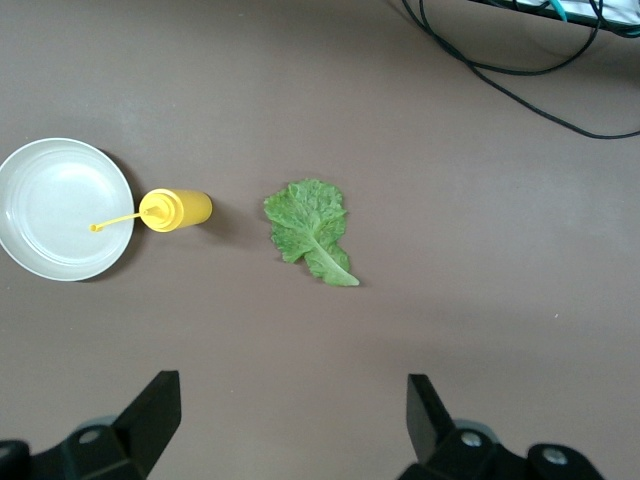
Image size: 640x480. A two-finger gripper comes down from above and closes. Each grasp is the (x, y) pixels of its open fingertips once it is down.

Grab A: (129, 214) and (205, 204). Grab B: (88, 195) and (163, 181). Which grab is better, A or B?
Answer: A

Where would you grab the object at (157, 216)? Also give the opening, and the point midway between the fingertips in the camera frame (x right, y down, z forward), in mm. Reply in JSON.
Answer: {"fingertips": [[165, 181], [171, 239]], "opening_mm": 66, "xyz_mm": [-175, -35, 438]}

